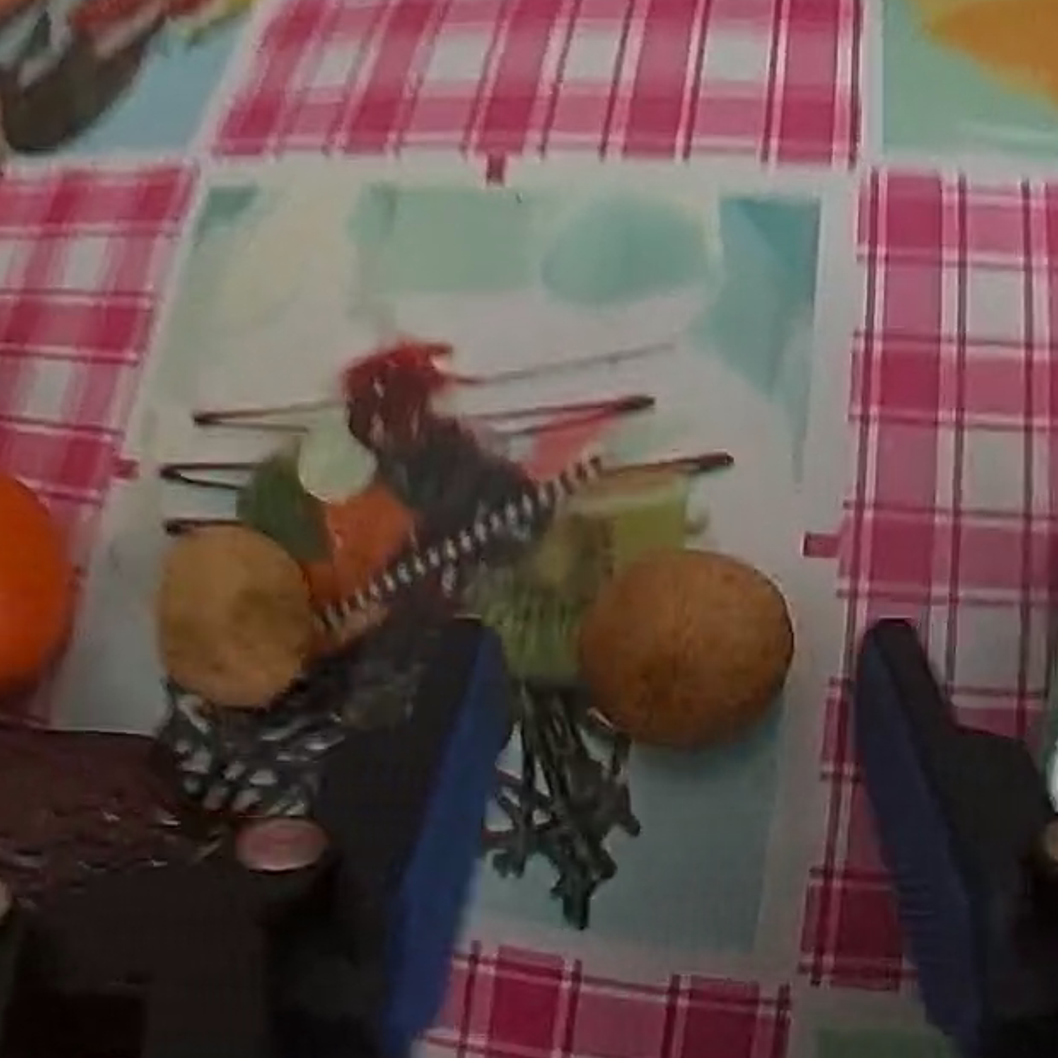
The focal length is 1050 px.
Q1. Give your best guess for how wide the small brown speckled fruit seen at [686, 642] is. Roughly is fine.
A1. It measures about 1 inch.

